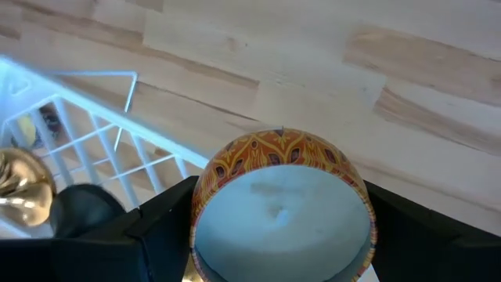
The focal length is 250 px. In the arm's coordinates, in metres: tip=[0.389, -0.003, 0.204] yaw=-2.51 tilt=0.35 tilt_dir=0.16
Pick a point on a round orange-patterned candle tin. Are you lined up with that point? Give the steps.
Round orange-patterned candle tin: pixel (284, 218)
Spot straight below the gripper: (276, 187)
Offset right in the image ~ 0.008 m
Offset up in the image ~ -0.002 m
Image right, in the arm's axes = (cos(yaw), sin(yaw)) = (cos(-2.51), sin(-2.51)) = (-0.807, -0.590)
Image up, in the arm's axes = (-sin(yaw), cos(yaw)) = (0.590, -0.807)
Move = offset right * image right + offset up * image up = 0.008 * (-0.807, -0.590) + (-0.002) * (0.590, -0.807) = (-0.008, -0.003) m
New position = tip + move = (0.389, -0.003) + (-0.008, -0.003) = (0.381, -0.006) m
Length of the move = sqrt((-0.008)**2 + (-0.003)**2) = 0.009 m
Lined up (within 0.02 m)? 0.009 < 0.02, so yes
